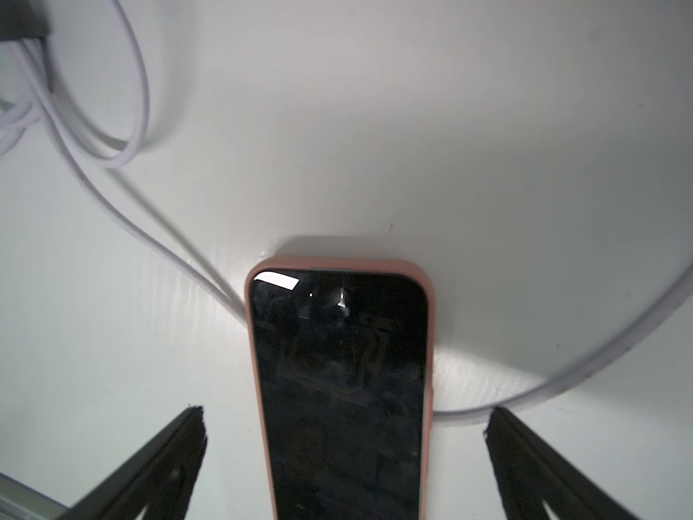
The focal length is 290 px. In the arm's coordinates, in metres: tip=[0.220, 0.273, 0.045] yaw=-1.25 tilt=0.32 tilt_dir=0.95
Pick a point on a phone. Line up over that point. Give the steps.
Phone: pixel (340, 318)
Going straight down, the gripper lands at: (357, 379)
Offset right in the picture ≈ -0.007 m
Offset up in the picture ≈ 0.024 m
Picture right, in the arm's axes = (cos(yaw), sin(yaw)) = (cos(-1.25), sin(-1.25)) = (0.315, -0.949)
Picture up, in the arm's axes = (-sin(yaw), cos(yaw)) = (0.949, 0.315)
Move = offset right · picture right + offset up · picture up = -0.007 · (0.315, -0.949) + 0.024 · (0.949, 0.315) = (0.021, 0.014) m
New position = tip + move = (0.220, 0.273) + (0.021, 0.014) = (0.241, 0.287) m
Distance to move = √(0.021² + 0.014²) = 0.025 m
Lined up to begin with (within 0.02 m)? 0.025 ≥ 0.02, so no
